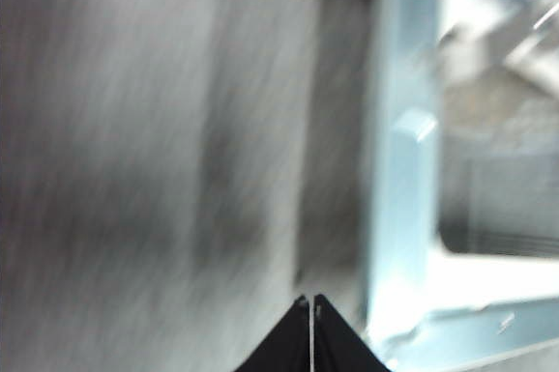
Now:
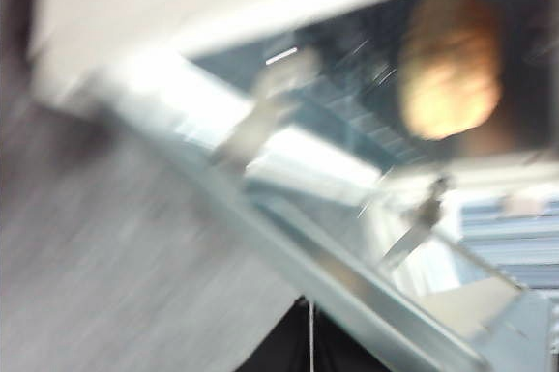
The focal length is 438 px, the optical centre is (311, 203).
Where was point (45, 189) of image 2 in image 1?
[335, 27]
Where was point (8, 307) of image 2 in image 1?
[303, 132]
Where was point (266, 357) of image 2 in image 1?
on the gripper
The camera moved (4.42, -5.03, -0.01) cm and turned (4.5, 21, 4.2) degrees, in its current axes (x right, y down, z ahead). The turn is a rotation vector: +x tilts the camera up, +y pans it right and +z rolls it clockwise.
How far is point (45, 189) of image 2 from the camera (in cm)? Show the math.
Match in image 1: (335, 27)
Lens distortion: small
With the camera's turn undone = (335, 27) rotated by (-4.5, -21, -4.2) degrees = (159, 63)
Shift in y = 63 - 189 = -126 px
Pixels from centre = 63 - 203 = -140 px
Depth = (focal length × move down - pixels from centre × move ahead) / shift = (438 × (-5.03) - (-140) × (-0.01)) / (-126) = (-2203.14 - 1.4) / (-126) = -2204.54 / (-126) = 17.5 cm
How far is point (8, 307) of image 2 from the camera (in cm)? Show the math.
Match in image 1: (303, 132)
Lens distortion: small
With the camera's turn undone = (303, 132) rotated by (-4.5, -21, -4.2) degrees = (130, 170)
Shift in y = 170 - 307 = -137 px
Pixels from centre = 170 - 203 = -33 px
Depth = (focal length × move down - pixels from centre × move ahead) / shift = (438 × (-5.03) - (-33) × (-0.01)) / (-137) = (-2203.14 - 0.33) / (-137) = -2203.47 / (-137) = 16.1 cm
